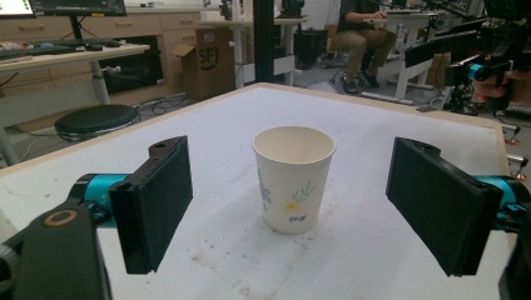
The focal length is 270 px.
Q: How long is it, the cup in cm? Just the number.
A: 9.9
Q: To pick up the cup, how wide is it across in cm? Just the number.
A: 5.5
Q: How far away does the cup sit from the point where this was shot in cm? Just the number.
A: 20.9
